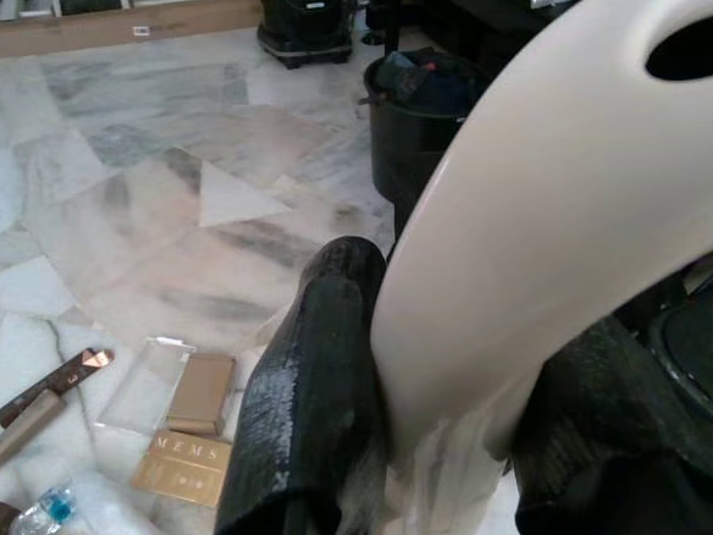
1. Find the distance between the spot at column 697, row 378 and the camera.
[A] 20.6 centimeters [B] 40.8 centimeters
[B] 40.8 centimeters
2. Please compute the straight-line distance between the spot at column 539, row 213 and the spot at column 695, row 136.
[A] 5.0 centimeters [B] 23.2 centimeters [C] 10.7 centimeters [D] 2.3 centimeters
[D] 2.3 centimeters
3. please estimate depth for the spot at column 215, row 435
[A] 76.0 centimeters [B] 39.2 centimeters [C] 20.3 centimeters
[A] 76.0 centimeters
4. So how far is the spot at column 637, row 242 from the spot at column 697, row 378?
[A] 137.5 centimeters [B] 76.6 centimeters [C] 42.7 centimeters [D] 246.9 centimeters
[C] 42.7 centimeters
5. Between the spot at column 640, row 235 and the spot at column 210, row 227, how far is it?
[A] 475.7 centimeters [B] 1000.3 centimeters [C] 226.2 centimeters [D] 107.6 centimeters
[D] 107.6 centimeters
